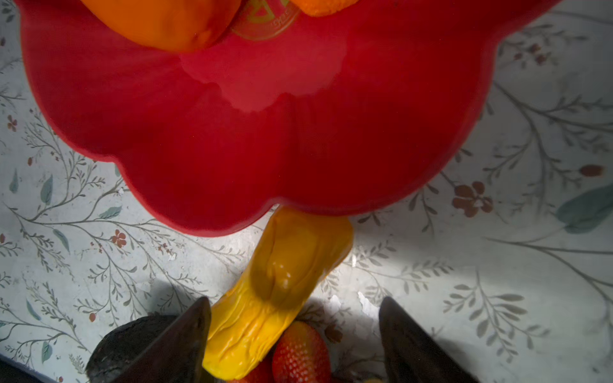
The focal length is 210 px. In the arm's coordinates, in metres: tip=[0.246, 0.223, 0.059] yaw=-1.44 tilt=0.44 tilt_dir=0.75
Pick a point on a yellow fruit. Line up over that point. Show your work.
Yellow fruit: at (281, 281)
Going straight down, the gripper lands at: (296, 300)
Error right in the picture ≈ -0.007 m
Error up in the picture ≈ 0.008 m
Picture right, in the arm's axes = (cos(yaw), sin(yaw)) = (cos(-1.44), sin(-1.44)) = (0.130, -0.991)
Picture up, in the arm's axes = (-sin(yaw), cos(yaw)) = (0.991, 0.130)
Move = error right * picture right + error up * picture up = -0.007 * (0.130, -0.991) + 0.008 * (0.991, 0.130) = (0.007, 0.008) m
Goal = tip + move = (0.246, 0.223) + (0.007, 0.008) = (0.253, 0.231) m
Length of the move = sqrt(0.007^2 + 0.008^2) = 0.011 m
Lined up already (within 0.02 m)? 0.011 < 0.02, so yes
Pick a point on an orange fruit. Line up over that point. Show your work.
Orange fruit: at (159, 22)
Going straight down, the gripper lands at: (296, 300)
Error right in the picture ≈ -0.061 m
Error up in the picture ≈ 0.118 m
Picture right, in the arm's axes = (cos(yaw), sin(yaw)) = (cos(-1.44), sin(-1.44)) = (0.130, -0.991)
Picture up, in the arm's axes = (-sin(yaw), cos(yaw)) = (0.991, 0.130)
Move = error right * picture right + error up * picture up = -0.061 * (0.130, -0.991) + 0.118 * (0.991, 0.130) = (0.109, 0.076) m
Goal = tip + move = (0.246, 0.223) + (0.109, 0.076) = (0.355, 0.299) m
Length of the move = sqrt(0.109^2 + 0.076^2) = 0.133 m
Lined up already (within 0.02 m)? 0.133 >= 0.02, so no
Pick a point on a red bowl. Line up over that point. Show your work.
Red bowl: at (231, 150)
Going straight down, the gripper lands at: (296, 300)
Error right in the picture ≈ -0.045 m
Error up in the picture ≈ 0.066 m
Picture right, in the arm's axes = (cos(yaw), sin(yaw)) = (cos(-1.44), sin(-1.44)) = (0.130, -0.991)
Picture up, in the arm's axes = (-sin(yaw), cos(yaw)) = (0.991, 0.130)
Move = error right * picture right + error up * picture up = -0.045 * (0.130, -0.991) + 0.066 * (0.991, 0.130) = (0.060, 0.053) m
Goal = tip + move = (0.246, 0.223) + (0.060, 0.053) = (0.306, 0.276) m
Length of the move = sqrt(0.060^2 + 0.053^2) = 0.080 m
Lined up already (within 0.02 m)? 0.080 >= 0.02, so no
